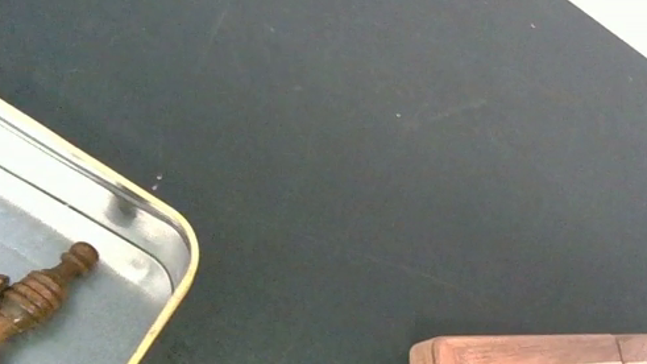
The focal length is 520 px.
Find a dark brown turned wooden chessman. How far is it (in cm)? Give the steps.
Location: (32, 298)
Endpoints: (13, 285), (42, 322)
Size in the image = sqrt((42 - 13)^2 + (322 - 285)^2) = 47 px
True size ≈ 1.6 cm
Depth = focal length * true size / size in the image = 520 * 1.6 / 47 = 17.7 cm
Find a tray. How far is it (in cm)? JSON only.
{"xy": [44, 195], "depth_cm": 20.9}
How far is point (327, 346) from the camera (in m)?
0.254
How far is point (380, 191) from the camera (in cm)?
30.7
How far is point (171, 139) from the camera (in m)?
0.251
